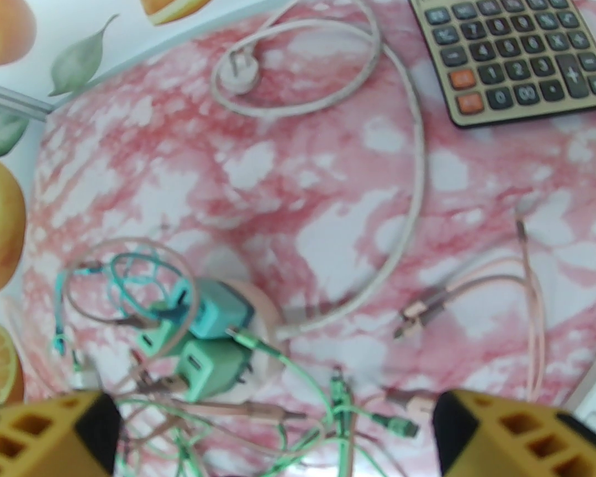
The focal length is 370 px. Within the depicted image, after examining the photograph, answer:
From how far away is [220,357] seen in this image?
219 mm

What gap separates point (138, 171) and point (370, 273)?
27.5 centimetres

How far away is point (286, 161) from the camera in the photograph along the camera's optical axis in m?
0.291

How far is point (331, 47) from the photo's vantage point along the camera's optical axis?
0.933 ft

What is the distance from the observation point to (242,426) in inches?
11.00

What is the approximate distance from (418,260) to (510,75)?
5.73 inches

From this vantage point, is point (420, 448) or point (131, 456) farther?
point (131, 456)

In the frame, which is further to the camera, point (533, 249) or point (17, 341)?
point (17, 341)

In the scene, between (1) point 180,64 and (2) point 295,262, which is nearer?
(2) point 295,262

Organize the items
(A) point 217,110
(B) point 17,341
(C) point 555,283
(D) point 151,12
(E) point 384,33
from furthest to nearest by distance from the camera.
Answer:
(B) point 17,341
(D) point 151,12
(A) point 217,110
(E) point 384,33
(C) point 555,283

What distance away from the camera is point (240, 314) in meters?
0.237

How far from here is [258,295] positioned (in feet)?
0.913

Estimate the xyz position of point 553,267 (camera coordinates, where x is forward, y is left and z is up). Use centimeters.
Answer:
(19.2, -16.6, -1.8)

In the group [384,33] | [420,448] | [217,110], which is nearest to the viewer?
[420,448]

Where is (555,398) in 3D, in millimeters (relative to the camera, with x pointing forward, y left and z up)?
(176, -174, -105)

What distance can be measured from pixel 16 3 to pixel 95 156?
25.9 cm

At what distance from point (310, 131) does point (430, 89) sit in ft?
0.331

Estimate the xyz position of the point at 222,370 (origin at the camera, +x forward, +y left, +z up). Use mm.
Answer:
(222, 47, -84)

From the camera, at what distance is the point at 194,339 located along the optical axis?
22.1cm

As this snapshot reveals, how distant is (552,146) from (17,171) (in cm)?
80.9

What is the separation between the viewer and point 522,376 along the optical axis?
0.192 metres

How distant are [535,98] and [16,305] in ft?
2.715

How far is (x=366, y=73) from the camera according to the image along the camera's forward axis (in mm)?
260
